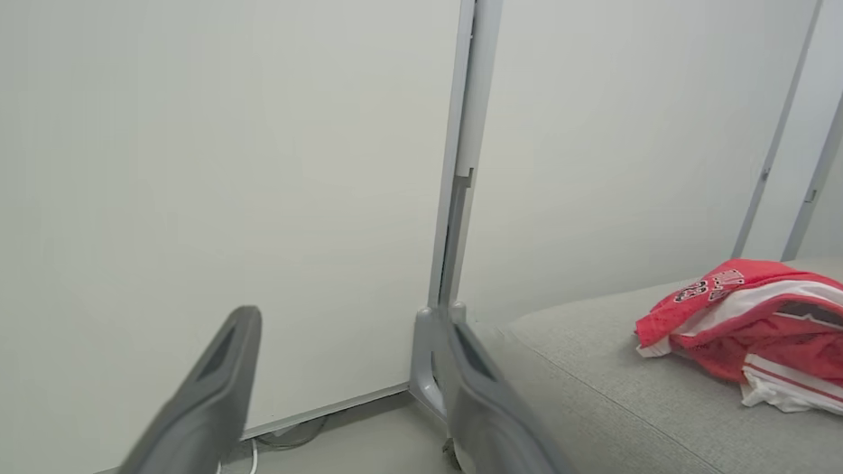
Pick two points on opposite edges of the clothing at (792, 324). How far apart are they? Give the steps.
Physical size: about 12.6 cm
Edge pixels: (780, 408), (800, 270)
Size in the image = sqrt((800 - 780)^2 + (408 - 270)^2) = 139 px
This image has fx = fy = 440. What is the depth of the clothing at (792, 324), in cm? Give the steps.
Distance from the camera = focal length * physical size / size in the image = 440 * 12.6 / 139 = 39.9 cm
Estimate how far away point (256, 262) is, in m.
0.662
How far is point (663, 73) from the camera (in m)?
0.917
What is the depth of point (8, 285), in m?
0.524
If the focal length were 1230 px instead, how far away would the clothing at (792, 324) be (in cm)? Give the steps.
Distance from the camera = focal length * physical size / size in the image = 1230 * 12.6 / 139 = 111.5 cm
